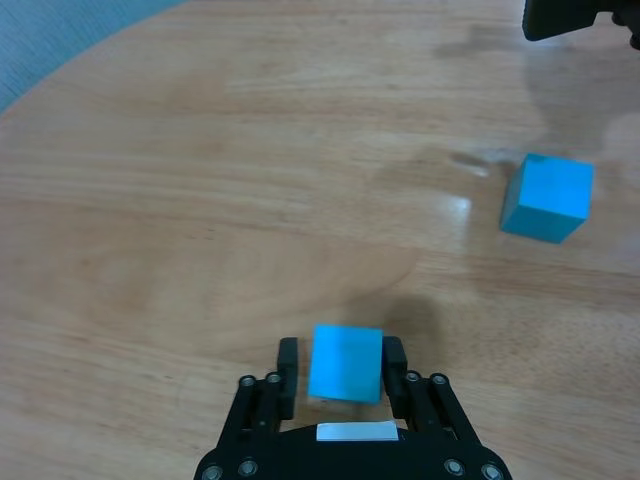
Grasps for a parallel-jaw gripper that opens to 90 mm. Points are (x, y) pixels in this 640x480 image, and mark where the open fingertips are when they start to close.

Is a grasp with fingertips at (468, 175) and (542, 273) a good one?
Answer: No

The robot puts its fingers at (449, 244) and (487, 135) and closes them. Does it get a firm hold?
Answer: No

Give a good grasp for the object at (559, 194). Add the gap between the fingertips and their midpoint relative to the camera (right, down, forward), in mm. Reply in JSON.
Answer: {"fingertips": [[485, 195], [592, 219]], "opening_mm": 53, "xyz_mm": [116, -19, 205]}

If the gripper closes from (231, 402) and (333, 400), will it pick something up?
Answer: No

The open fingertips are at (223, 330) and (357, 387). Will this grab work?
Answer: No

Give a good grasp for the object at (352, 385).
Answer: [[296, 365], [400, 369]]

